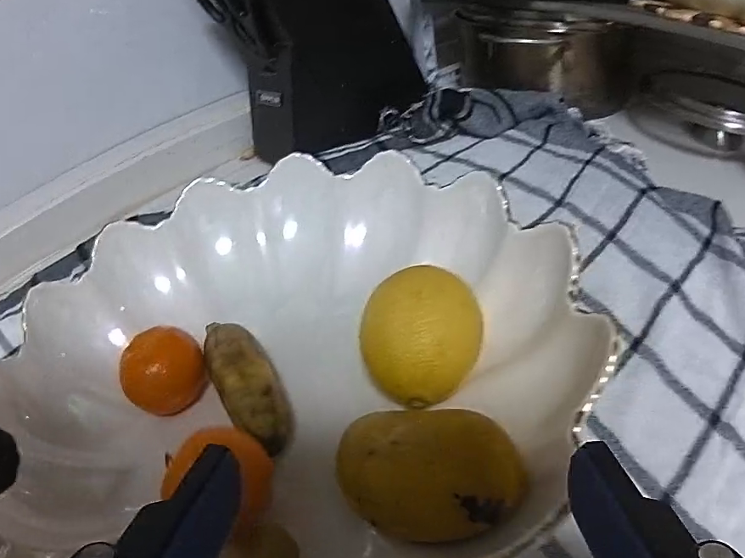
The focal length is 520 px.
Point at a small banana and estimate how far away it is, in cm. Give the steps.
Pixel: (243, 373)
Opposite edges: (221, 400), (277, 372)
Apparent size = √((277 - 221)² + (400 - 372)²) = 63 px
Actual size ≈ 2.8 cm
Depth = focal length × actual size / apparent size = 520 × 2.8 / 63 = 23.1 cm
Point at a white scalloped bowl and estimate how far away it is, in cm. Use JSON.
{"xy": [290, 254], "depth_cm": 30.6}
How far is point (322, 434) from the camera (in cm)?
22.9
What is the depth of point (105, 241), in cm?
27.2
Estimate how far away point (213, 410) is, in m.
0.243
